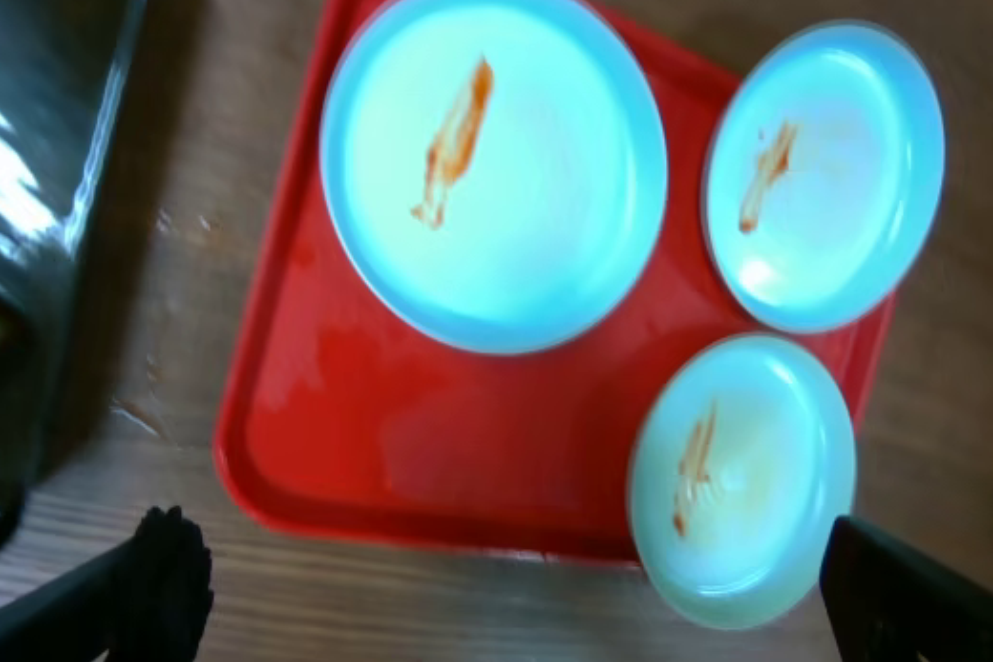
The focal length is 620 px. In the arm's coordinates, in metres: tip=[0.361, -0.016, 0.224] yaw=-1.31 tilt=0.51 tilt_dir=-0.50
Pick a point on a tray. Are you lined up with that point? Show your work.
Tray: pixel (401, 441)
Spot straight below the gripper: (344, 354)
Error right in the image ≈ 0.029 m
Error up in the image ≈ -0.047 m
Image right, in the arm's axes = (cos(yaw), sin(yaw)) = (cos(-1.31), sin(-1.31)) = (0.258, -0.966)
Image up, in the arm's axes = (-sin(yaw), cos(yaw)) = (0.966, 0.258)
Move = error right · image right + error up · image up = 0.029 · (0.258, -0.966) + (-0.047) · (0.966, 0.258) = (-0.038, -0.040) m
Goal = tip + move = (0.361, -0.016) + (-0.038, -0.040) = (0.323, -0.056) m
Length of the move = √((-0.038)² + (-0.040)²) = 0.055 m
Lined up (within 0.02 m)? 0.055 ≥ 0.02, so no
